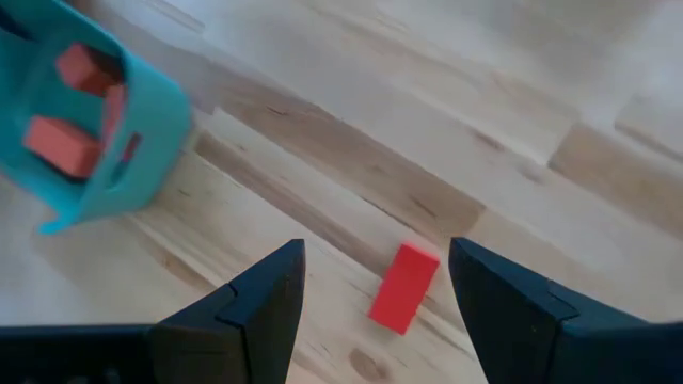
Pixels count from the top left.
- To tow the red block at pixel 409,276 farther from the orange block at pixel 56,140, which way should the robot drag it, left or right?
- right
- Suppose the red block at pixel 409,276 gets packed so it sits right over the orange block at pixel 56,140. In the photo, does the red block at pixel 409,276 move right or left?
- left
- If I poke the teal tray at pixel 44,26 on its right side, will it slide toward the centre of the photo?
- no
